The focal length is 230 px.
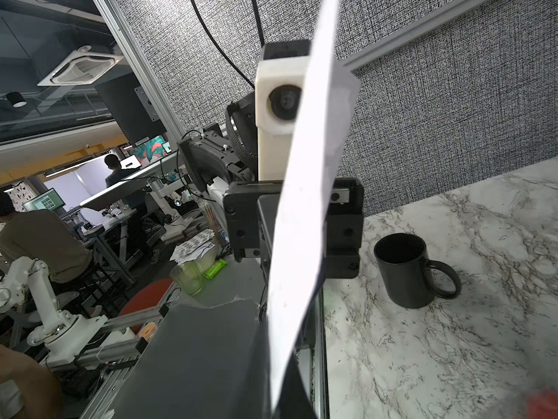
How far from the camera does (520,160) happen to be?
68.1 cm

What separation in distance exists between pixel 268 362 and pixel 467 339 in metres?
0.434

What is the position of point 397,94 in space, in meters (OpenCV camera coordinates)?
(0.329, -0.299, 0.653)

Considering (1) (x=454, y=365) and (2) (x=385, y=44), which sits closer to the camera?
(1) (x=454, y=365)

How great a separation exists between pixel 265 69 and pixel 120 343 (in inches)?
34.29

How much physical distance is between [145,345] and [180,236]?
0.767 m

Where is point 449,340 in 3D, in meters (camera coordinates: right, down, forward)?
(0.263, 0.189, 0.375)

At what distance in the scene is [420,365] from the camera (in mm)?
363

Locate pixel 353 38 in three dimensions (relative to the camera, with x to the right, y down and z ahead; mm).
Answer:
(193, -415, 605)

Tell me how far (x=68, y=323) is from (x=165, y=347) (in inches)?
16.27

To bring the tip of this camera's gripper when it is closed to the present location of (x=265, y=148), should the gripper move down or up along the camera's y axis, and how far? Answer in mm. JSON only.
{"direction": "up", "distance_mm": 81}

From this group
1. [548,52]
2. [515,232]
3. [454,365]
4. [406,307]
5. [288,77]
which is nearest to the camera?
[288,77]

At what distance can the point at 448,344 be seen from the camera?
1.220 feet

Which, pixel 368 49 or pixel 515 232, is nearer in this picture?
pixel 515 232

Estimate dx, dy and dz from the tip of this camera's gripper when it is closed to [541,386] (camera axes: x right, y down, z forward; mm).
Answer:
(317, 148, 200)

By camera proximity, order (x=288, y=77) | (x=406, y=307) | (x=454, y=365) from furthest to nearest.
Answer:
(x=406, y=307) → (x=454, y=365) → (x=288, y=77)

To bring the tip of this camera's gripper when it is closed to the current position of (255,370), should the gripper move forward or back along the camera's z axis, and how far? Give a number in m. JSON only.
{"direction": "back", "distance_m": 0.022}

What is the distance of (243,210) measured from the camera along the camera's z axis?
175 mm

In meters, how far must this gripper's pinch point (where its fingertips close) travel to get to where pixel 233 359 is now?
0.503

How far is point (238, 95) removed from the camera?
69.5cm

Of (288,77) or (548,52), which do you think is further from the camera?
(548,52)

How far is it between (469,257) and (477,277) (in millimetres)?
49

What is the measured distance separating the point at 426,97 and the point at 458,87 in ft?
0.250

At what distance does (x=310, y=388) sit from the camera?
0.406 metres

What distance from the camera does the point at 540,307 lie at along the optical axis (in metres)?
0.361

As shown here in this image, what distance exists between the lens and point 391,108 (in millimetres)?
671

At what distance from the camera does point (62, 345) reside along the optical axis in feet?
2.430
